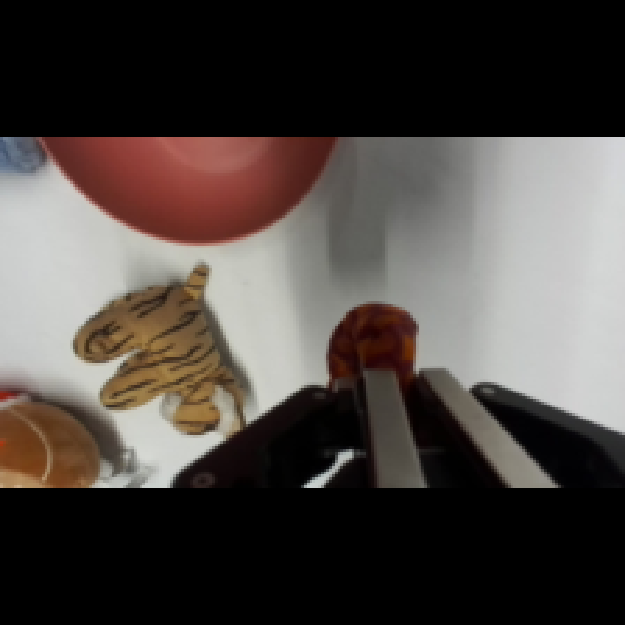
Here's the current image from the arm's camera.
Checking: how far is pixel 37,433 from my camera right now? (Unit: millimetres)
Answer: about 262 millimetres
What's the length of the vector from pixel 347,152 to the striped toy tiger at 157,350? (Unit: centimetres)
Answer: about 18.8 centimetres
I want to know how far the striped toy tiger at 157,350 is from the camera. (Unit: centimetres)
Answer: about 23.0 centimetres
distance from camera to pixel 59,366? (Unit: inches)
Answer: about 11.7 inches
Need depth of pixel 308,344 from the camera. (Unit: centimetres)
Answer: about 28.4 centimetres
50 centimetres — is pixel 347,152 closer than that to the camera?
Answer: yes
